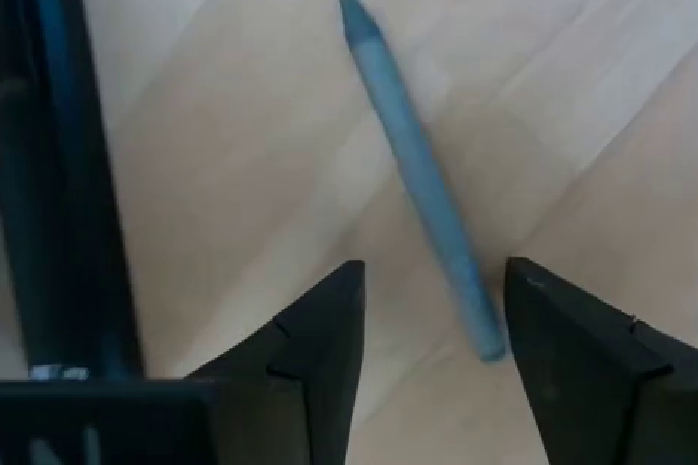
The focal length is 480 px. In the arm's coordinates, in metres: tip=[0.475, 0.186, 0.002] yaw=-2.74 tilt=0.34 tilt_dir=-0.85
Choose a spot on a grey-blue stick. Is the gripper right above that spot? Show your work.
Grey-blue stick: pixel (373, 57)
Spot straight below the gripper: (433, 286)
Error right in the picture ~ -0.014 m
Error up in the picture ~ 0.052 m
Picture right, in the arm's axes = (cos(yaw), sin(yaw)) = (cos(-2.74), sin(-2.74)) = (-0.920, -0.391)
Picture up, in the arm's axes = (-sin(yaw), cos(yaw)) = (0.391, -0.920)
Move = error right * picture right + error up * picture up = -0.014 * (-0.920, -0.391) + 0.052 * (0.391, -0.920) = (0.033, -0.042) m
Goal = tip + move = (0.475, 0.186) + (0.033, -0.042) = (0.508, 0.144) m
Distance to move = sqrt(0.033**2 + (-0.042)**2) = 0.053 m
Lined up (within 0.02 m)? 0.053 >= 0.02, so no
